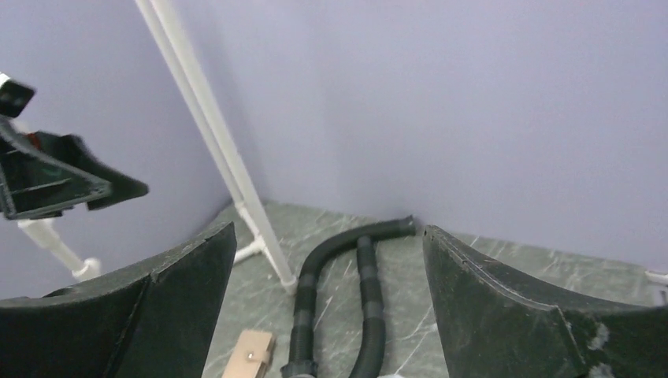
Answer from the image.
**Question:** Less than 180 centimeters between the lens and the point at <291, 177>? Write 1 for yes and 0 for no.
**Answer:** 1

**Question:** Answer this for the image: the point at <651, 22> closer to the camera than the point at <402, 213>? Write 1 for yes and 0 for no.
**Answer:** 1

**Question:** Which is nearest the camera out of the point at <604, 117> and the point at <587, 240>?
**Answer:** the point at <604, 117>

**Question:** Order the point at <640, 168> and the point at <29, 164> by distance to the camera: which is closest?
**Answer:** the point at <29, 164>

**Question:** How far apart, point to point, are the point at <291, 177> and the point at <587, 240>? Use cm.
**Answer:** approx. 75.1 centimeters

